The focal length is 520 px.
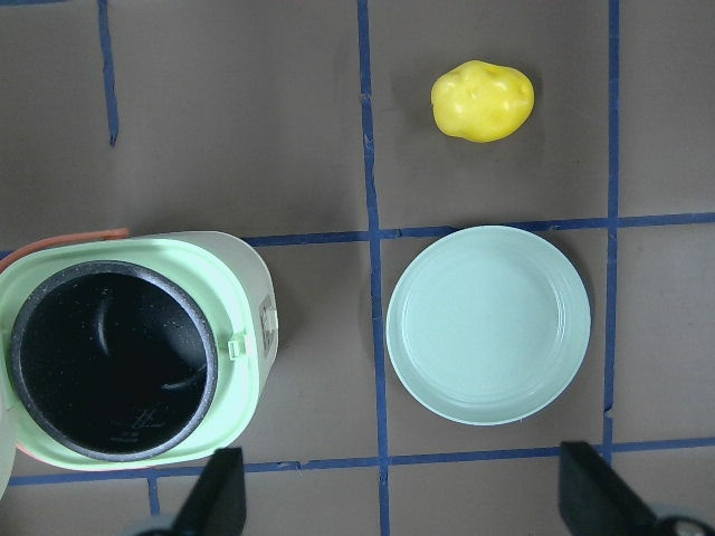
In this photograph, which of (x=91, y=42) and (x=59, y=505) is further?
(x=59, y=505)

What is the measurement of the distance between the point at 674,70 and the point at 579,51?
95 mm

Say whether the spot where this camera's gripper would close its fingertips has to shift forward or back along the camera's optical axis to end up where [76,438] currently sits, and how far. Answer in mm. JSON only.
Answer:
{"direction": "forward", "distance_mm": 184}

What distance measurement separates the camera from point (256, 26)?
0.487 m

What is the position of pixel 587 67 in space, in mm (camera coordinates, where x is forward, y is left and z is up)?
(496, -215, 190)

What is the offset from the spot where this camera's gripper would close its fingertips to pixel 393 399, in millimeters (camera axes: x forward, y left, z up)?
(381, -20, -81)

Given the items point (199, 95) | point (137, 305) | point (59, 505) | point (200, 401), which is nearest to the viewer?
point (200, 401)

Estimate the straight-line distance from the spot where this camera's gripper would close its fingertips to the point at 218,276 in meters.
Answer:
0.224

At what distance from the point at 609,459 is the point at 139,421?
1.546 feet

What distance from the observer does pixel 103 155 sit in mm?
501

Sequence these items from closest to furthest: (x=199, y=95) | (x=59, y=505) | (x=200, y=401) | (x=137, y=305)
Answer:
(x=200, y=401)
(x=137, y=305)
(x=199, y=95)
(x=59, y=505)

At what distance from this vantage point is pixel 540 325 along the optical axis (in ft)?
1.718

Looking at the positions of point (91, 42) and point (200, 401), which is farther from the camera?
point (91, 42)

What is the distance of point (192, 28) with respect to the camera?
0.487 m

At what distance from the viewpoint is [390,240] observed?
0.518 metres

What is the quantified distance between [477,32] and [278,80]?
0.639 feet

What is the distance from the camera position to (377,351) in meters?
0.533

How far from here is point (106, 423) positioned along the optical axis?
0.377 meters

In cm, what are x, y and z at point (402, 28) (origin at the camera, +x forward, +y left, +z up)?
(48.9, -3.6, 22.4)

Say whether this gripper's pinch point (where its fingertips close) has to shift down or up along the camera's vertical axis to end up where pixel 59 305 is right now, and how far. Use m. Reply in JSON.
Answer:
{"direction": "up", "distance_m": 0.031}

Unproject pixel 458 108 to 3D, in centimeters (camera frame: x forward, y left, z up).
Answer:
(45.7, -8.4, 13.8)

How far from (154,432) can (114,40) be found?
0.364 metres

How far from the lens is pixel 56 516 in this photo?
55.1cm

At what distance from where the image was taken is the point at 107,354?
0.449m

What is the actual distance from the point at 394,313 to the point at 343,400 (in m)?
0.112

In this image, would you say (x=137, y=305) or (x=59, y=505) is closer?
(x=137, y=305)

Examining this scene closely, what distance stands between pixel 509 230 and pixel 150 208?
35.2 cm
